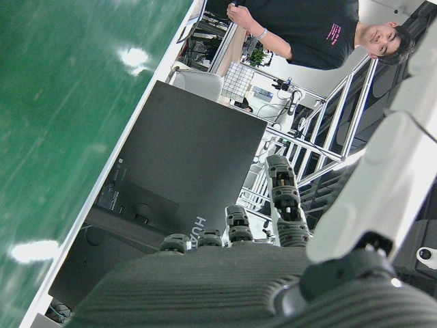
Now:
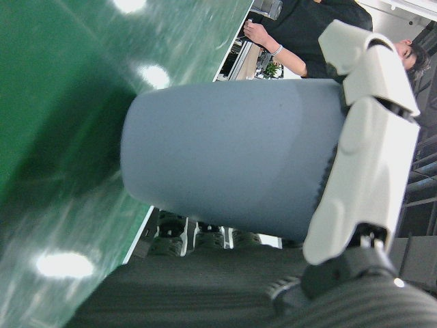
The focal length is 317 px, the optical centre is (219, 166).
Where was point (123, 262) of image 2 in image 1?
[74, 221]
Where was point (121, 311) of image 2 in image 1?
on the gripper
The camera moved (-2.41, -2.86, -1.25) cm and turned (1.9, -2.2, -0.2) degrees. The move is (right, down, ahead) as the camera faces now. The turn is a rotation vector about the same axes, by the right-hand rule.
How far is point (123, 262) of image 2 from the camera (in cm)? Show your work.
In image 1: (74, 221)
Lens distortion: small
Without the rotation = (74, 221) rotated by (-1.9, 2.2, 0.2) degrees = (87, 230)
Parallax in x = 87 - 123 = -36 px
Pixels from centre = 87 - 219 = -132 px
Depth = (focal length · move right - pixels from centre · move ahead) / parallax = (317 · (-2.41) - (-132) · (-1.25)) / (-36) = (-763.97 - 165) / (-36) = -928.97 / (-36) = 25.8 cm
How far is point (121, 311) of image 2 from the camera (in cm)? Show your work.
In image 1: it moves with the camera, so can't triangulate
Depth by eye ≈ 7.7 cm
